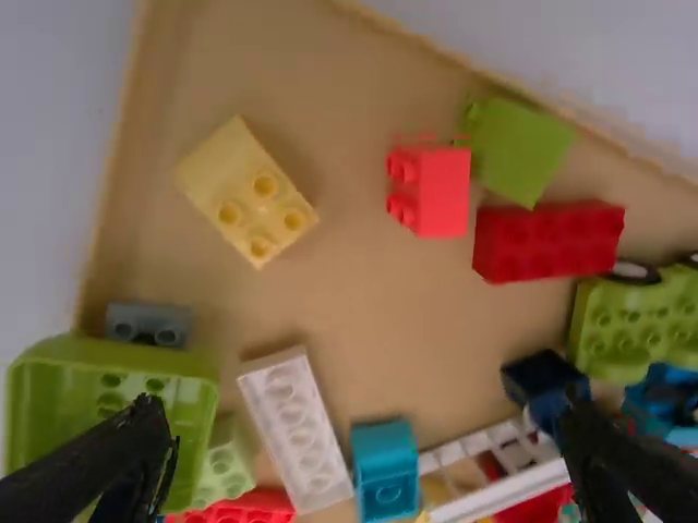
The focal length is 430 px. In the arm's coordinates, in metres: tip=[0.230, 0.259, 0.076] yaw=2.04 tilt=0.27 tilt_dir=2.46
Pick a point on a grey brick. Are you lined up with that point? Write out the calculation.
Grey brick: pixel (148, 325)
Spot straight below the gripper: (303, 268)
Offset right in the picture ≈ -0.063 m
Offset up in the picture ≈ -0.014 m
Picture right, in the arm's axes = (cos(yaw), sin(yaw)) = (cos(2.04), sin(2.04)) = (-0.452, 0.892)
Picture up, in the arm's axes = (-sin(yaw), cos(yaw)) = (-0.892, -0.452)
Move = offset right × picture right + offset up × picture up = -0.063 × (-0.452, 0.892) + (-0.014) × (-0.892, -0.452) = (0.041, -0.050) m
New position = tip + move = (0.230, 0.259) + (0.041, -0.050) = (0.271, 0.209) m
Distance to move = √(0.041² + (-0.050)²) = 0.065 m
Lined up (within 0.02 m)? 0.065 ≥ 0.02, so no
